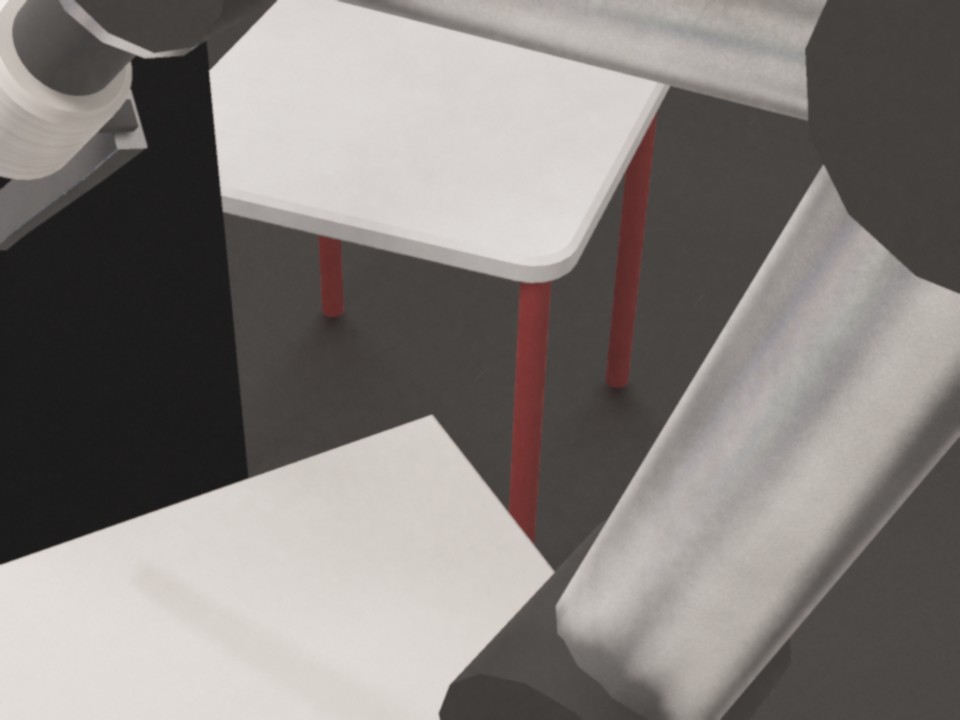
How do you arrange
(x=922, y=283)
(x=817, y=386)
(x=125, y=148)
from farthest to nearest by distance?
(x=125, y=148) → (x=817, y=386) → (x=922, y=283)

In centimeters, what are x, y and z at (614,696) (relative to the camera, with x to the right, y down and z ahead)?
(4.5, 11.3, 54.7)

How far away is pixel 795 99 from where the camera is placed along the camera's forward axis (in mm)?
390

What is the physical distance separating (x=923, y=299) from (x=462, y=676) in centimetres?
25.2

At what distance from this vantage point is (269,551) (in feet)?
2.72

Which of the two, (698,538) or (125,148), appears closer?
(698,538)

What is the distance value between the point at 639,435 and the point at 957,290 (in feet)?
5.15

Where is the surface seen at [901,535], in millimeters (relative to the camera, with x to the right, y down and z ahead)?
(469, 195, 1811)

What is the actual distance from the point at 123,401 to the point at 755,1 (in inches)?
37.70

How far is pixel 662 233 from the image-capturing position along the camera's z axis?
2.24m

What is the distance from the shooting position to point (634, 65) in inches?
16.54

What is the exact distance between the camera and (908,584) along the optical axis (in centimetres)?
175.5

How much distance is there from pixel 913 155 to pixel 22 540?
106.8 cm

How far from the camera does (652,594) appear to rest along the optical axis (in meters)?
0.51

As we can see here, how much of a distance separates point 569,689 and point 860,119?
0.848 feet

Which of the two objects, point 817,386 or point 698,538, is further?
point 698,538

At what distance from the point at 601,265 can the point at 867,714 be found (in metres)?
0.77

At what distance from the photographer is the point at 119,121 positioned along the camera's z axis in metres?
0.69

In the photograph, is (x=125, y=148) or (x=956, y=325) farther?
(x=125, y=148)

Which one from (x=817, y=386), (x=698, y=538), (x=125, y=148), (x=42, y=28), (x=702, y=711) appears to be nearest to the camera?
(x=817, y=386)

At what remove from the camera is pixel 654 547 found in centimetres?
49.8

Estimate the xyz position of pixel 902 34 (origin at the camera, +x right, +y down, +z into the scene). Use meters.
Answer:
(0.088, -0.067, 0.337)

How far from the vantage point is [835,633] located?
1.70 meters
